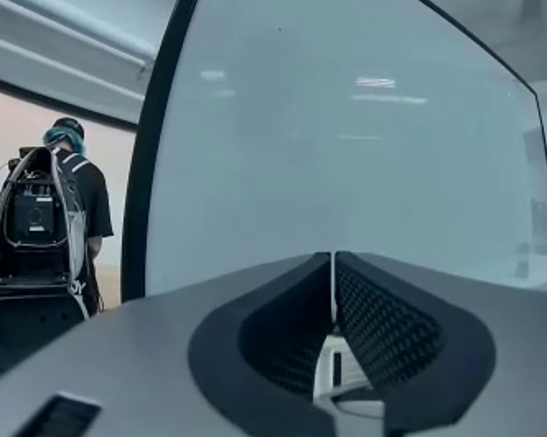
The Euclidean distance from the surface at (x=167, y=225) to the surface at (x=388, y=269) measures 190 millimetres.
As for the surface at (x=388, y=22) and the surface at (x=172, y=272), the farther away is the surface at (x=388, y=22).
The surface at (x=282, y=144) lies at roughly 250 millimetres from the camera.
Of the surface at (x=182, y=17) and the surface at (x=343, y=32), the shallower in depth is the surface at (x=182, y=17).
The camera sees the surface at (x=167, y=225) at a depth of 225 millimetres.
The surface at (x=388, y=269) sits 94 millimetres from the camera.
